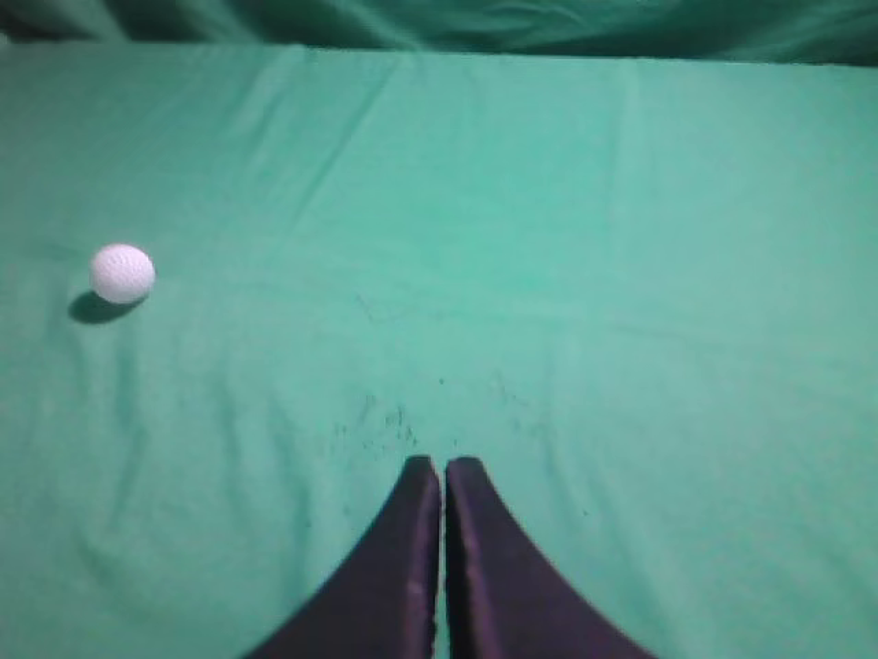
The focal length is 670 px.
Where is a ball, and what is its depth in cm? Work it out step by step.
Pixel: (124, 273)
Endpoints: (122, 245), (122, 304)
Span in the image = 304 - 245 = 59 px
True span ≈ 3.9 cm
Distance = focal length × true span / span in the image = 670 × 3.9 / 59 = 44.3 cm
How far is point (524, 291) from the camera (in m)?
0.437
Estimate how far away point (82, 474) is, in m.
0.373
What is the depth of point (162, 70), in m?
0.729
